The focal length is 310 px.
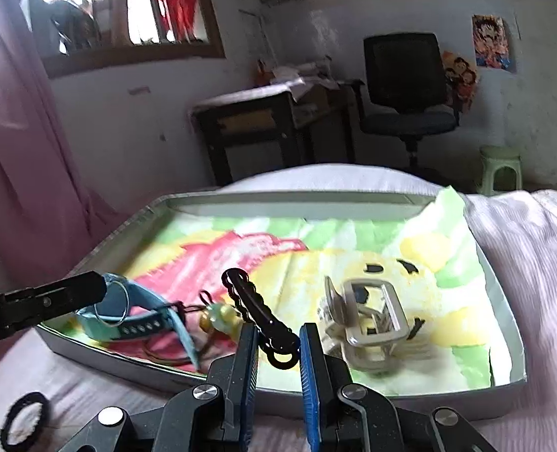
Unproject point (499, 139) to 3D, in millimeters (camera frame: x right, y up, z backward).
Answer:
(1456, 614, -1602)

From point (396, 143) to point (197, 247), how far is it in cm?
186.2

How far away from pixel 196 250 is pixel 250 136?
2.726 ft

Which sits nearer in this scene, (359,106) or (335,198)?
(335,198)

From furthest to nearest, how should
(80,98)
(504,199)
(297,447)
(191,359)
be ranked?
1. (80,98)
2. (504,199)
3. (191,359)
4. (297,447)

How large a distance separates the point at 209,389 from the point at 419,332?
164 millimetres

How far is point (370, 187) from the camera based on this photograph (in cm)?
44.3

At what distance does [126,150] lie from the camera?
83.6 centimetres

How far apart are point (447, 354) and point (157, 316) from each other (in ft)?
0.642

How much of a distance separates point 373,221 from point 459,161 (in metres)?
1.858

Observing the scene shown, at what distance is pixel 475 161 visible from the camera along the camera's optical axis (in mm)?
1724

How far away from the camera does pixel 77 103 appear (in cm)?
66.5

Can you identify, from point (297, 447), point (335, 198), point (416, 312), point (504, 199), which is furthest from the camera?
point (504, 199)

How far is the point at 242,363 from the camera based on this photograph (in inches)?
3.45

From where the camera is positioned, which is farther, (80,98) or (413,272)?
(80,98)

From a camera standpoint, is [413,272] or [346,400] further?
[413,272]

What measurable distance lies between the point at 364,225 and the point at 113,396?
11.28 inches

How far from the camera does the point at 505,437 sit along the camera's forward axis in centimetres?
10.2

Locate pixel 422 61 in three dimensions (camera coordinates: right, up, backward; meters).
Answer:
(0.805, 0.946, -1.422)

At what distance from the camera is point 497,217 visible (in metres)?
0.360

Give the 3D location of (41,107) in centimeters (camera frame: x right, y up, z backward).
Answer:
(-50.7, 27.2, -48.5)

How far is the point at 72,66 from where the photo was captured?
2.069 ft

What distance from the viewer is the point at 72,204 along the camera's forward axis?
22.05 inches
